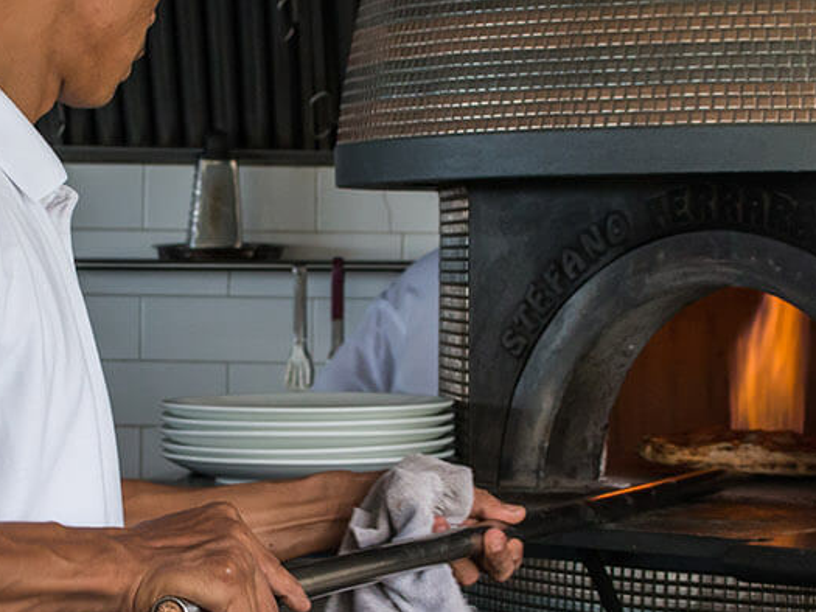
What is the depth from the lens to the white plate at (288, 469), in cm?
242.4
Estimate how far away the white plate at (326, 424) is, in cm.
242.6
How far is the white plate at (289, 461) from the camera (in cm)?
243.6
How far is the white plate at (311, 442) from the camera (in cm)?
242.8
